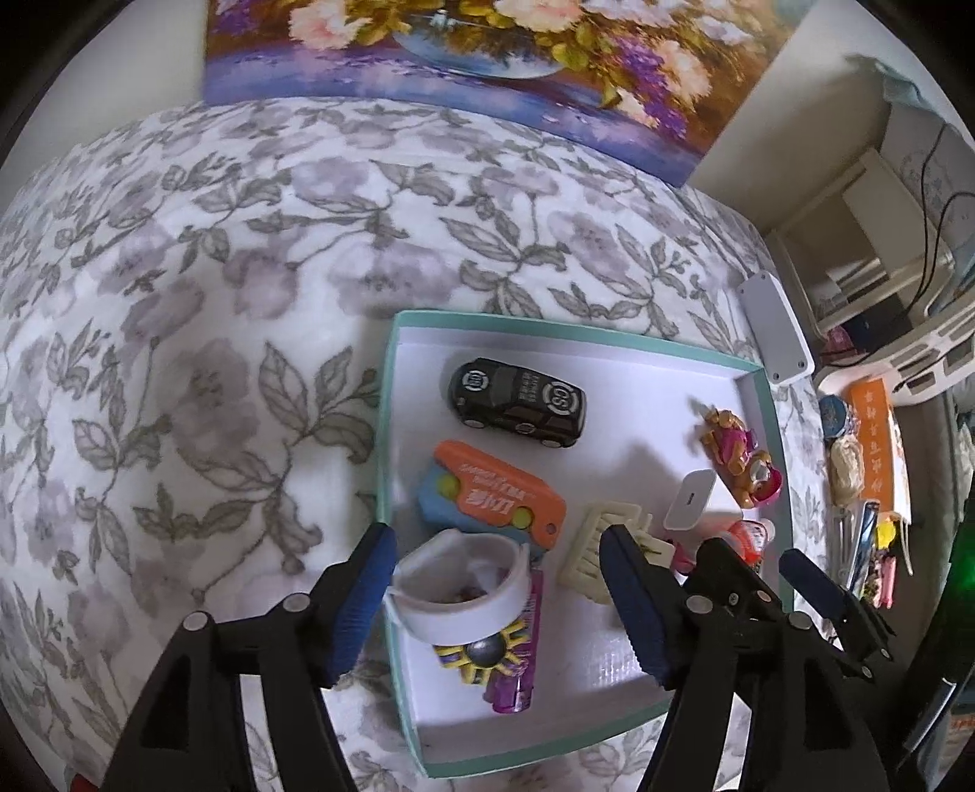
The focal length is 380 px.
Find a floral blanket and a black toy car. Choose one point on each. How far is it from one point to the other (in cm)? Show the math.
Floral blanket: at (205, 276), depth: about 17.2 cm
Black toy car: at (543, 408), depth: about 18.0 cm
Offset in the image plane: about 22.7 cm
Depth offset = 18.0 - 17.2 = 0.8 cm
Distance = sqrt(offset in the image plane^2 + depth offset^2) = sqrt(22.7^2 + 0.8^2) = 22.7 cm
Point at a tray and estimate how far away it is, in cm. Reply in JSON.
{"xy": [651, 392], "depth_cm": 24.0}
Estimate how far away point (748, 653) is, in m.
0.061
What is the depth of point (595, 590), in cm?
17.4
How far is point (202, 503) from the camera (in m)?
0.147
